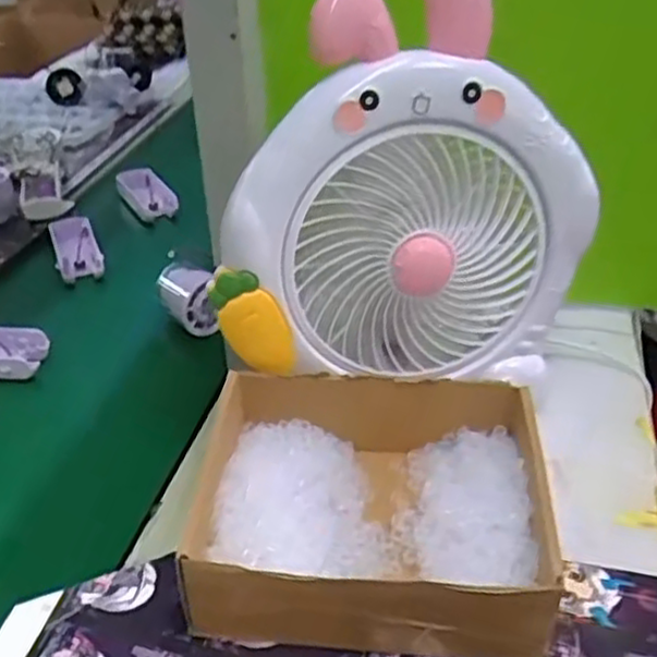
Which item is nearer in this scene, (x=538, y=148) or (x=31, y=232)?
(x=538, y=148)

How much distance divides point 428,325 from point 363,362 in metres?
0.06

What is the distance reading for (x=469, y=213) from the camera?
1.800ft

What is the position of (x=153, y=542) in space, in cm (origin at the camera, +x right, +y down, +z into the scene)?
(-11.8, 14.3, 51.9)

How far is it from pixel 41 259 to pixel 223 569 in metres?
0.53

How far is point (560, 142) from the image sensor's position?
53.1 centimetres

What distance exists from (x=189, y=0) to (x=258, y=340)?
225 millimetres

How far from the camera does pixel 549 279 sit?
0.58 meters

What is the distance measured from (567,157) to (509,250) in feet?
0.24

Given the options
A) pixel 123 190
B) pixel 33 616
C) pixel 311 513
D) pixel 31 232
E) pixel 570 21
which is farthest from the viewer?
pixel 123 190

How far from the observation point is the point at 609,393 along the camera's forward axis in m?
0.63

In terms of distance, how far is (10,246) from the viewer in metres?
0.83

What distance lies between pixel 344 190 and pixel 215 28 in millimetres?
132

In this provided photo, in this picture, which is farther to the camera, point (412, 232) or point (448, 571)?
point (412, 232)

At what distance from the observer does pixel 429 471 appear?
554mm

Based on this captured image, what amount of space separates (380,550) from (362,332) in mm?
154

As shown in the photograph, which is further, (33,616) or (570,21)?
(570,21)

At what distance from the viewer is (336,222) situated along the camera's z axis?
20.85 inches

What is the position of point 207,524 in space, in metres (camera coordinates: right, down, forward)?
(-0.076, 0.123, 0.488)

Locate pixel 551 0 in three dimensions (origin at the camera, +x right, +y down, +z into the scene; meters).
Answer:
(0.168, -0.247, 0.606)

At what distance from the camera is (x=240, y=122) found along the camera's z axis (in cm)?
53.8

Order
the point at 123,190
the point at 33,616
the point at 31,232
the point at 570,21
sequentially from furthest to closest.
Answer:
the point at 123,190
the point at 31,232
the point at 570,21
the point at 33,616

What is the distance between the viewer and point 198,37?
1.691ft
